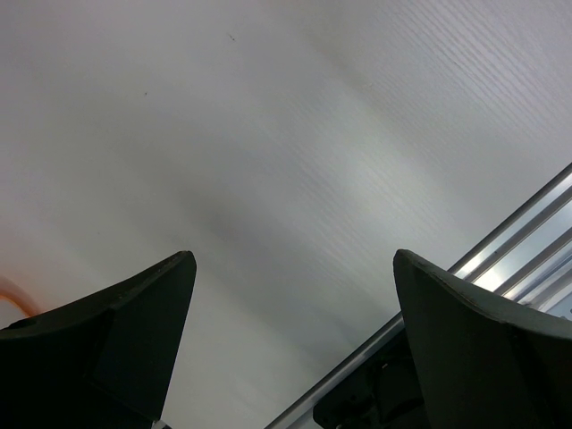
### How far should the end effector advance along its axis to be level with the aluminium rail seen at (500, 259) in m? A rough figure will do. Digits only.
0.09

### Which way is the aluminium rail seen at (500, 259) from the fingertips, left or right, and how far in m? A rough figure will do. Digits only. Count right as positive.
0.19

